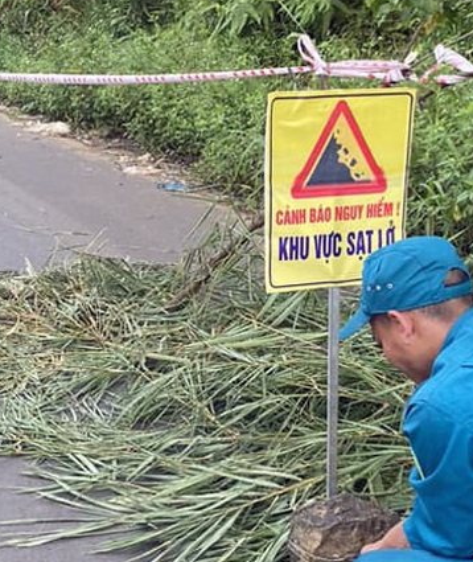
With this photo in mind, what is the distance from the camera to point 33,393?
3.98 m

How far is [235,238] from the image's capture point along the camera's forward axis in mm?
4832

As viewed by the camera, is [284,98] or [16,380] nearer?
[284,98]

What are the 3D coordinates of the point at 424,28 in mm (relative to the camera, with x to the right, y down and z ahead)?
(1363, -1827, 6513)

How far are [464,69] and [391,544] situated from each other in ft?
8.12

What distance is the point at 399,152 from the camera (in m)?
2.75

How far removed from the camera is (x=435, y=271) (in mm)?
2091

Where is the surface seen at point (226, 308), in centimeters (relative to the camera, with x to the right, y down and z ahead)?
(-5, 13, 442)

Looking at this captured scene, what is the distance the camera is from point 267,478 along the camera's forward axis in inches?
126

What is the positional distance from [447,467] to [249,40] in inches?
324

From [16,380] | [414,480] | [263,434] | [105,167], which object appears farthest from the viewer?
[105,167]

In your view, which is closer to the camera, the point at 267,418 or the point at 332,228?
the point at 332,228

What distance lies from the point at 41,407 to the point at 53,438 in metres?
0.25

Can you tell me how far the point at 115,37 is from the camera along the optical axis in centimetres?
1229

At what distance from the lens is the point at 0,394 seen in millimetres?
4018

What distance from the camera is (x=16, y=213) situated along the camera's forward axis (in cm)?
701

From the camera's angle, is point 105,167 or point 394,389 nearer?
point 394,389

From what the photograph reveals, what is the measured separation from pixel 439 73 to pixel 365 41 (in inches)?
103

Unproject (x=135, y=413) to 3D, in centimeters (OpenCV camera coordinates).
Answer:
(-41, 54, 375)

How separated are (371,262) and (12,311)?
302 centimetres

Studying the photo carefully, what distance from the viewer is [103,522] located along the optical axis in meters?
3.13

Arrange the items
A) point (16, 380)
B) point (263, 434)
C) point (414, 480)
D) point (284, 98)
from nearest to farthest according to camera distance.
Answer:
point (414, 480)
point (284, 98)
point (263, 434)
point (16, 380)

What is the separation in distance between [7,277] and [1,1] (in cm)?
1124
